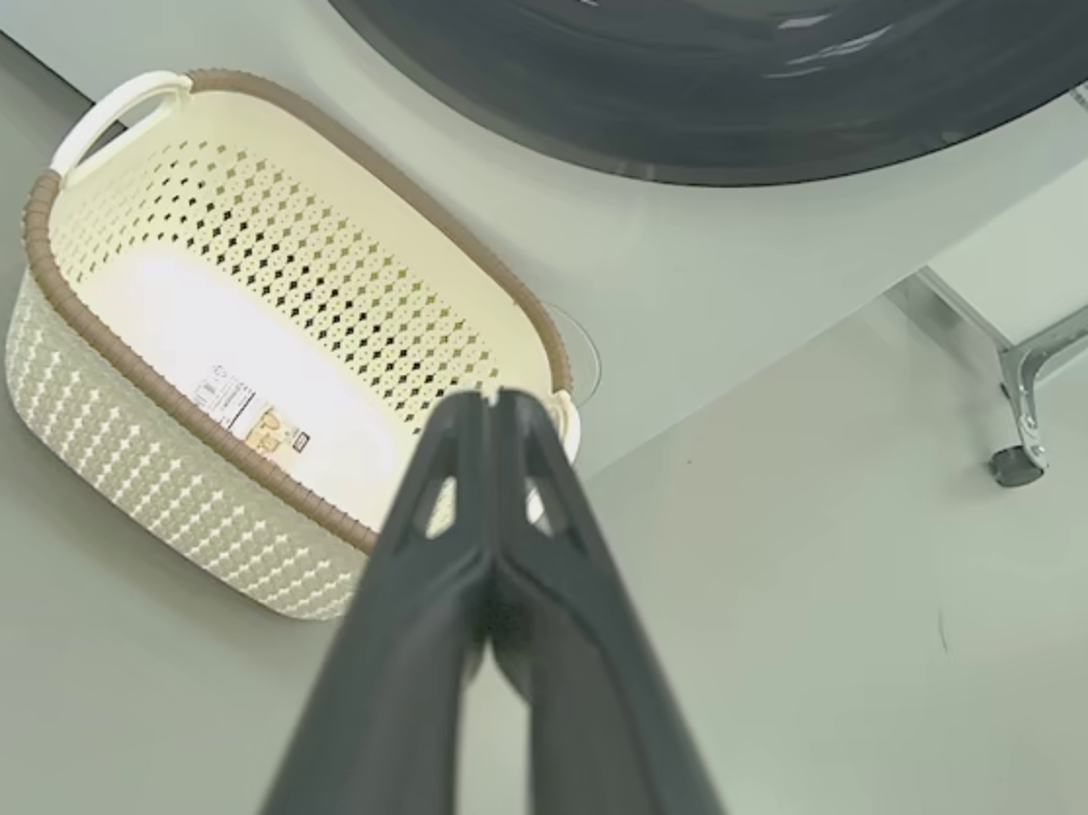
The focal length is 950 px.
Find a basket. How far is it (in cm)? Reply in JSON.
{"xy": [266, 300], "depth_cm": 62.1}
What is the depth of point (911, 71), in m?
0.412
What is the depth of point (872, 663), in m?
0.812
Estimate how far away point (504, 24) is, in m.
0.456
